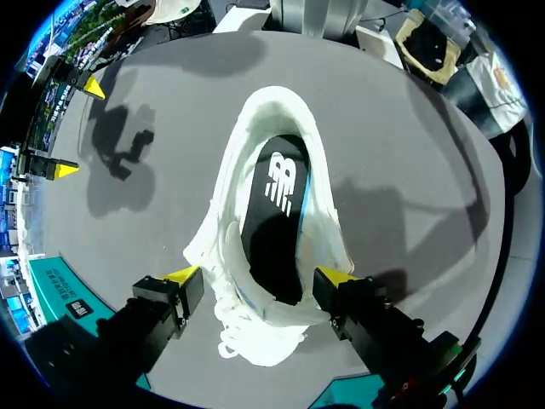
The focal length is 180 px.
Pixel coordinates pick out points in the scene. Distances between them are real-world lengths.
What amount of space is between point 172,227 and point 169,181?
0.206 ft

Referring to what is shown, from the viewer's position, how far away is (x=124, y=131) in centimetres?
23.6

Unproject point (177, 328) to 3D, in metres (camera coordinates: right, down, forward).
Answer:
(-0.042, 0.059, 0.063)

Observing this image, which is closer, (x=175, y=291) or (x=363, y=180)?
(x=175, y=291)

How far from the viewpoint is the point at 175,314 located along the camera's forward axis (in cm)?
6.2

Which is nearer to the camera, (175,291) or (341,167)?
(175,291)

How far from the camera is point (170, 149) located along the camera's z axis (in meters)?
0.227

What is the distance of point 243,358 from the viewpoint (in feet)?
0.665

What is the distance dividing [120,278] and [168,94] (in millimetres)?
335

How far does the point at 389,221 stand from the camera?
0.664 ft

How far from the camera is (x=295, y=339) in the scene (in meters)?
0.130

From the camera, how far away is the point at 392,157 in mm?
205

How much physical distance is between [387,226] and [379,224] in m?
0.014

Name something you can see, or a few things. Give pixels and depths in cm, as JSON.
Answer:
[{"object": "white logo", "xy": [282, 176], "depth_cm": 17.0}]

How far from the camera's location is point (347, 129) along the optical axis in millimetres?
211

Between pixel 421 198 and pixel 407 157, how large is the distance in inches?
2.59

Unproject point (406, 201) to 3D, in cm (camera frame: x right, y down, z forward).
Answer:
(20.1, -0.3, 20.1)

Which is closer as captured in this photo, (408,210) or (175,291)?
(175,291)
